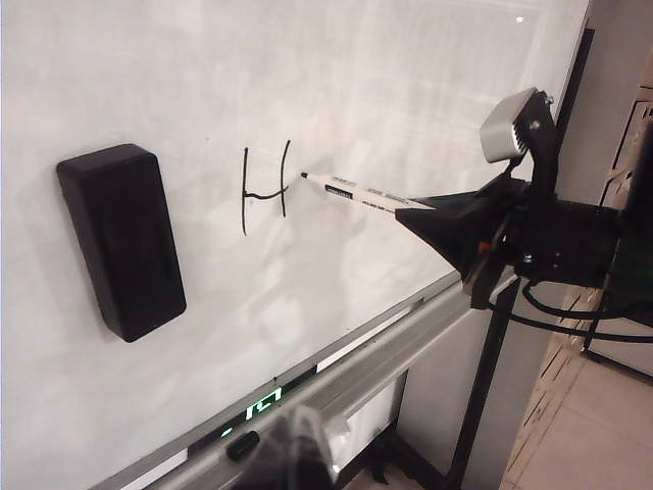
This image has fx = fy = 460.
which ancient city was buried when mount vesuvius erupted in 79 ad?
pompeii
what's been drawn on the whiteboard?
there's a hand-drawn letter h on it.
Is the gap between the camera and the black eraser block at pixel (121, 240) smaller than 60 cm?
yes
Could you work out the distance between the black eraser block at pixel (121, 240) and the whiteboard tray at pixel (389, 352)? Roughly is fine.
Approximately 46 cm.
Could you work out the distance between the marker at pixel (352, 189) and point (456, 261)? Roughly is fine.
approx 12 cm
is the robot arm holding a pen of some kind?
yes, it is
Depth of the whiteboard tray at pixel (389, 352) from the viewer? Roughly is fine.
That's 66 cm.
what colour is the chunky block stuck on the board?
the block is black.
